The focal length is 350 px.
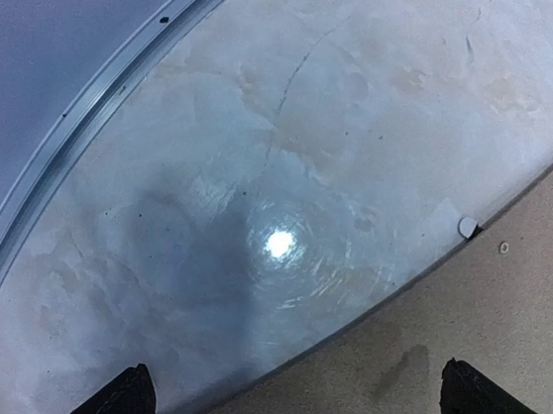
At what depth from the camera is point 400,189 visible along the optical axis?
0.12 meters

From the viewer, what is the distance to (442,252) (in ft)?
0.37

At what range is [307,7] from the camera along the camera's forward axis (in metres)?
0.12

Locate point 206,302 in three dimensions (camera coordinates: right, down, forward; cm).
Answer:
(-2.2, 3.0, 10.5)

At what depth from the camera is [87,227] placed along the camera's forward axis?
0.10 m

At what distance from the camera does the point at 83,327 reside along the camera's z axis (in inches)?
3.97

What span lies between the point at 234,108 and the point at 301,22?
1.71 inches

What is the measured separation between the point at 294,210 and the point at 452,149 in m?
0.06

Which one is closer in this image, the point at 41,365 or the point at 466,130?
the point at 41,365

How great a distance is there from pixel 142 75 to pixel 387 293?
4.45 inches

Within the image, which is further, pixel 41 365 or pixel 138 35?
pixel 138 35

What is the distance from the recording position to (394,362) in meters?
0.10

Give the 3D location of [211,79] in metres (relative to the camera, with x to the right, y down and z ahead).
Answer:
(-0.022, -0.044, 0.114)

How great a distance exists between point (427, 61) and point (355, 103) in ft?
0.13

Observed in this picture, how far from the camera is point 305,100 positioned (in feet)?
0.38

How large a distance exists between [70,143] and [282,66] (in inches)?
3.16

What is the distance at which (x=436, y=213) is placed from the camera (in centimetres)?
11.5

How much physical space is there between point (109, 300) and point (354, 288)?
0.08m

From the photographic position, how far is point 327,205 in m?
0.11

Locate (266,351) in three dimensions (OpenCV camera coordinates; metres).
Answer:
(-0.004, 0.046, 0.105)
